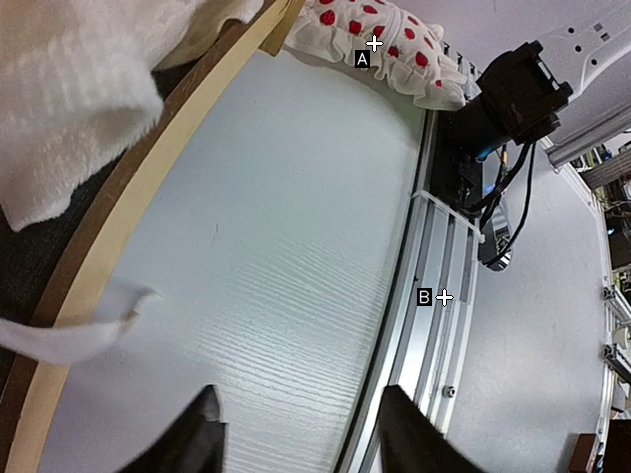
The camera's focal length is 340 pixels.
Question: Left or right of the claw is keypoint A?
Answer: Right, that's it.

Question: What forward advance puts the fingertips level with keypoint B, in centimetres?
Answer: Something like 16.9 cm.

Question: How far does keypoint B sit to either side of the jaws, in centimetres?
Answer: Roughly 12.5 cm right for keypoint B.

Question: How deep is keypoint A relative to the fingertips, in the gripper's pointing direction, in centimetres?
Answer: 32.7 cm from the fingertips.

